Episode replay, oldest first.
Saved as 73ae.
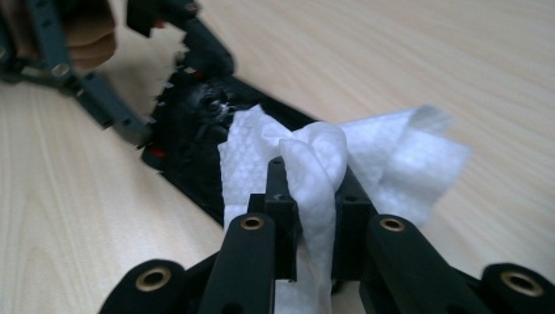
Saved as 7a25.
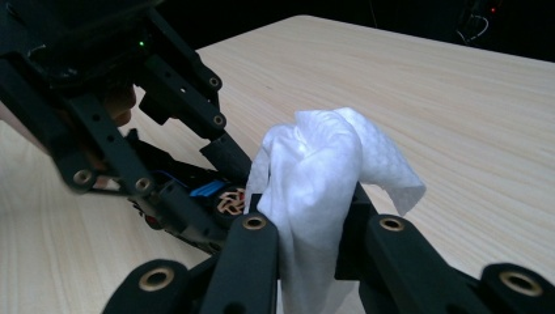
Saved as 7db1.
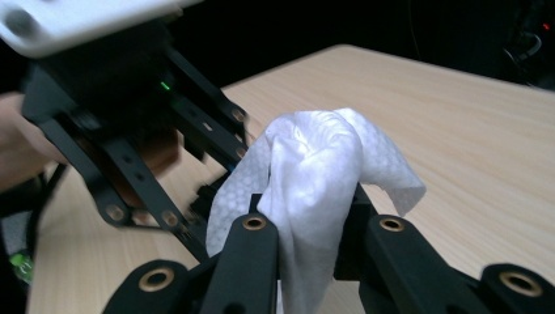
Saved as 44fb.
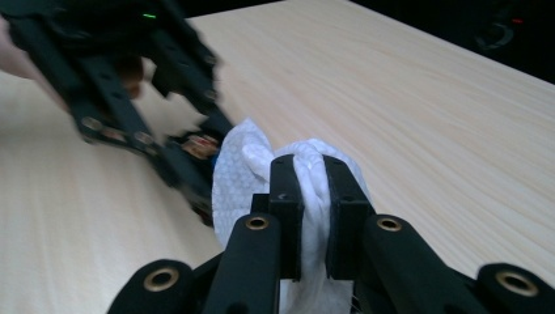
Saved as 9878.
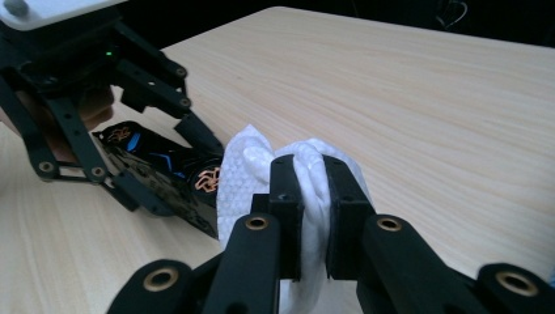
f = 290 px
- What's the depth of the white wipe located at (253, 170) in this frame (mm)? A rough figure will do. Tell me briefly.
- Close to 103 millimeters.
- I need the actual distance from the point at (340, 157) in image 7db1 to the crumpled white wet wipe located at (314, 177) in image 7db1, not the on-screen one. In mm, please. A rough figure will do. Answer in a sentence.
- It comes to 9 millimeters.
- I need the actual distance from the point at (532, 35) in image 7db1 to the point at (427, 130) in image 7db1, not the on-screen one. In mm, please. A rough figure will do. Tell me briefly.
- Just about 1610 millimeters.
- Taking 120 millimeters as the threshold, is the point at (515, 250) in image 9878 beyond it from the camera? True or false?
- True
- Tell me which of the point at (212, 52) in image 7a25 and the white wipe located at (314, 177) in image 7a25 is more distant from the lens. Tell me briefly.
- The point at (212, 52) in image 7a25.
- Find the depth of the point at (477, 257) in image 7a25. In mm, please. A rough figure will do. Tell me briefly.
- Depth: 169 millimeters.
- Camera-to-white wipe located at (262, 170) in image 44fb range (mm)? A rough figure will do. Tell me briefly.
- About 101 millimeters.
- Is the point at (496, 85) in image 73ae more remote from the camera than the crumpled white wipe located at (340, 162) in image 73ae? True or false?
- True
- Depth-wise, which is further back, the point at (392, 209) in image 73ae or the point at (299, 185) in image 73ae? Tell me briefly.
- The point at (392, 209) in image 73ae.
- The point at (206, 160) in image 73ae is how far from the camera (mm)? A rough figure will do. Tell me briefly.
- Roughly 154 millimeters.
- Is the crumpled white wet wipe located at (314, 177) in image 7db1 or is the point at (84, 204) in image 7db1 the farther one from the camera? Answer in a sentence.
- It's the point at (84, 204) in image 7db1.
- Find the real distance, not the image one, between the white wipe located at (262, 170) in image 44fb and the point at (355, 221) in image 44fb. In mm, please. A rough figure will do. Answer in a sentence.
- It comes to 39 millimeters.
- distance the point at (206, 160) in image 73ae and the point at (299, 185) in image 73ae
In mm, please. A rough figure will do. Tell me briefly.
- Around 90 millimeters.
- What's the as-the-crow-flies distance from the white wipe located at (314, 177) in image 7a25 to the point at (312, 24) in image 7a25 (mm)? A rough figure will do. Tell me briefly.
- approx 547 millimeters
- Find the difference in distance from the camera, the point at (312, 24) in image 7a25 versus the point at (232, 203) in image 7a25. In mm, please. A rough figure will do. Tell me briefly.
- Looks like 410 millimeters.
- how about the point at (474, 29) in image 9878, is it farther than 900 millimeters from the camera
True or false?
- True
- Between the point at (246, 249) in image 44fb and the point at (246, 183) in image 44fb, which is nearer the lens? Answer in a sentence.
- The point at (246, 249) in image 44fb is nearer.
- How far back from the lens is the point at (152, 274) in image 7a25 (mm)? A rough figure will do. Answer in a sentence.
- The point at (152, 274) in image 7a25 sits about 56 millimeters away.
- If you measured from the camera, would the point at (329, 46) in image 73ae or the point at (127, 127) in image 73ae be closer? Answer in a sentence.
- It's the point at (127, 127) in image 73ae.
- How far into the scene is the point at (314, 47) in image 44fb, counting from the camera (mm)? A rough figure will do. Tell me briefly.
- Estimated at 391 millimeters.
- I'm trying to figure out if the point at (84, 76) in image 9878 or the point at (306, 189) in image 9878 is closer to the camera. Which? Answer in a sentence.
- The closer one is the point at (306, 189) in image 9878.
